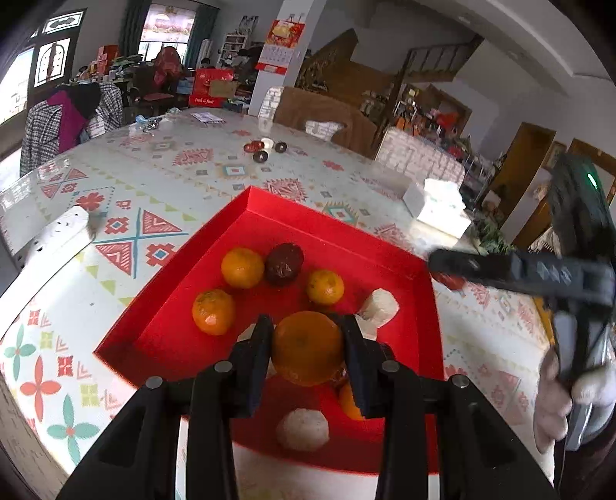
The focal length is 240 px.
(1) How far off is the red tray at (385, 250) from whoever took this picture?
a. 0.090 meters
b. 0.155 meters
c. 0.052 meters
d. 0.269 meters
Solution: d
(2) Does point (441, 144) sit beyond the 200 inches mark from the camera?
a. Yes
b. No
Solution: b
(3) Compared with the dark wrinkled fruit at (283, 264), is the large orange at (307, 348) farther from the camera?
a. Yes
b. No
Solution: b
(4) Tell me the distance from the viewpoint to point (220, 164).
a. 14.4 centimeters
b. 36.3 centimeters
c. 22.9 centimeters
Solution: b
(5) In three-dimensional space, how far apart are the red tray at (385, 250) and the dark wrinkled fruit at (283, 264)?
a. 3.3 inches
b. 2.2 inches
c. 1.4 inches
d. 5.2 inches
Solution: d
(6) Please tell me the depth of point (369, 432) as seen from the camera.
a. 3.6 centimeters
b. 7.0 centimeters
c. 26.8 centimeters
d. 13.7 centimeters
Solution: d
